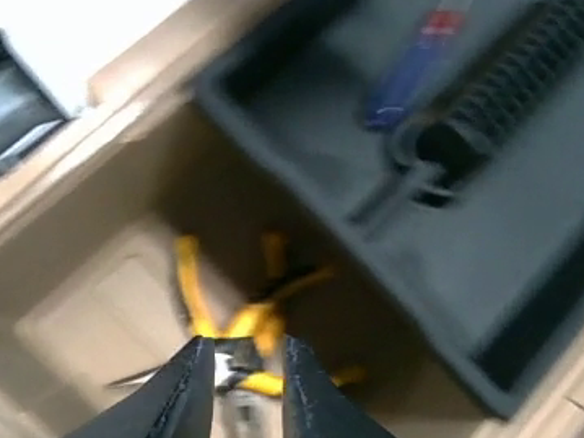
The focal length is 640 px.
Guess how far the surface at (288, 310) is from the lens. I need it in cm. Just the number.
41.9

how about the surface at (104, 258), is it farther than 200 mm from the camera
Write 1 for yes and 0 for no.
1

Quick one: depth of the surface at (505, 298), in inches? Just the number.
13.1

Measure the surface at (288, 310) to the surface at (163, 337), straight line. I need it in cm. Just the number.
8.4

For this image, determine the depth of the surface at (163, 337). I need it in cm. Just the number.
40.5

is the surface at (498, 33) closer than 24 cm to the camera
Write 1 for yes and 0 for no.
0

